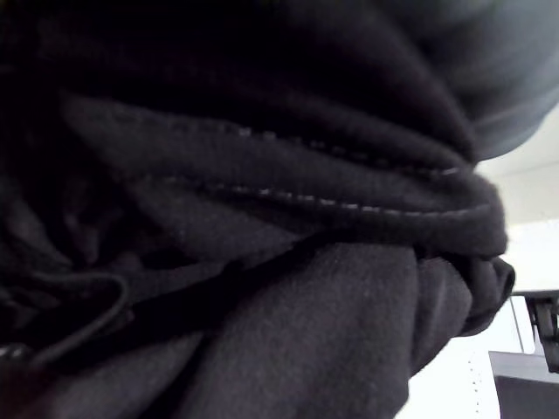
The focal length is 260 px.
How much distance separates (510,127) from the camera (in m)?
0.075

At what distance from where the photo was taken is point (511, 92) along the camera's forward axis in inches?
2.63

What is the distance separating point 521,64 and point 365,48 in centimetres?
4.0

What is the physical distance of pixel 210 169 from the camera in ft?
0.184

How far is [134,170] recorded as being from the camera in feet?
0.189

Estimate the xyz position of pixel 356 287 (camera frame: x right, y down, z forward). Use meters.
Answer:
(0.015, 0.015, 0.057)

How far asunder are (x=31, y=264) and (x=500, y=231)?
0.111m

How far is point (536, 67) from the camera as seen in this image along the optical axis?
0.062 m

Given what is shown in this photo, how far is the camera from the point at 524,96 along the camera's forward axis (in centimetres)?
6.8

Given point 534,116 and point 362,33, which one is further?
point 534,116

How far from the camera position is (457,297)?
0.064m

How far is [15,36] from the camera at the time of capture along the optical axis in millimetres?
53

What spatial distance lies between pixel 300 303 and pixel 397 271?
2.3cm

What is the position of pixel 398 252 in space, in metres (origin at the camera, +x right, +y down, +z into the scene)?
(0.026, 0.008, 0.060)

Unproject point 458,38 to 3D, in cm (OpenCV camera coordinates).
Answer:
(3.6, -3.8, 5.6)

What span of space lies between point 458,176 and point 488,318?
0.146 ft

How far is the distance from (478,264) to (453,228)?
17 mm

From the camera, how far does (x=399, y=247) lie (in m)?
0.061
